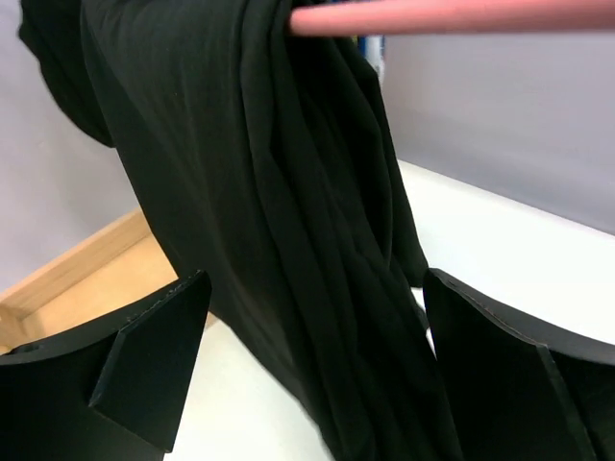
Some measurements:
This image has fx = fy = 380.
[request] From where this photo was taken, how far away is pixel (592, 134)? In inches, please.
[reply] 17.9 in.
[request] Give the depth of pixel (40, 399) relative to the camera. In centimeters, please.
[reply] 6.0 cm.
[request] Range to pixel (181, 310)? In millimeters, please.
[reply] 120 mm.
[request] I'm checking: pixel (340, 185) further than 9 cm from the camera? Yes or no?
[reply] Yes.
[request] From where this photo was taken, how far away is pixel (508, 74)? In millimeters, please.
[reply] 473 mm.
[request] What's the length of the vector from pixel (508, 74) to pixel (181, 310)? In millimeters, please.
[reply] 511 mm.
